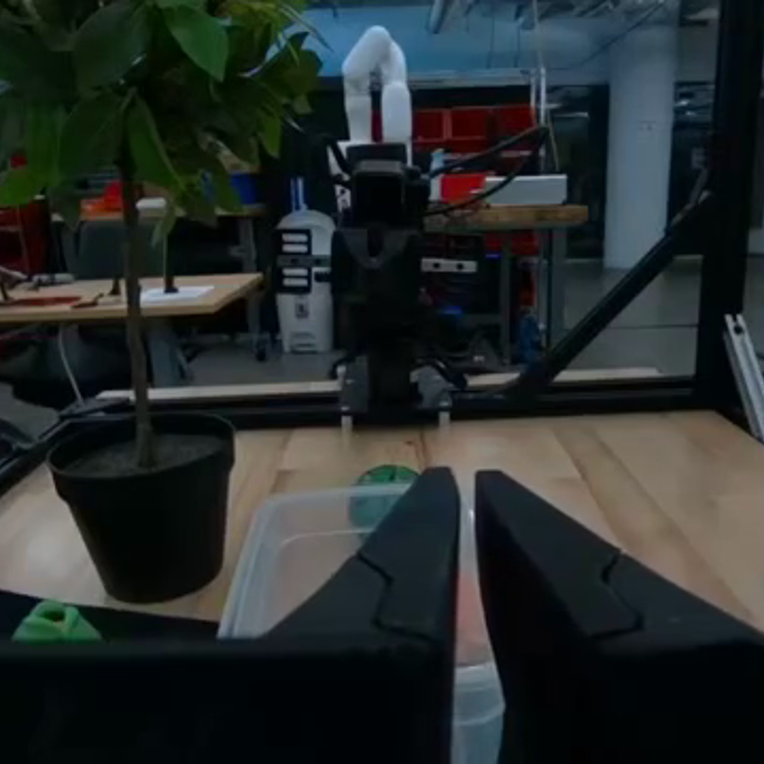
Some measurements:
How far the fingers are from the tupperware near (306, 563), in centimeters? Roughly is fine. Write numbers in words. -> Thirty-two centimetres
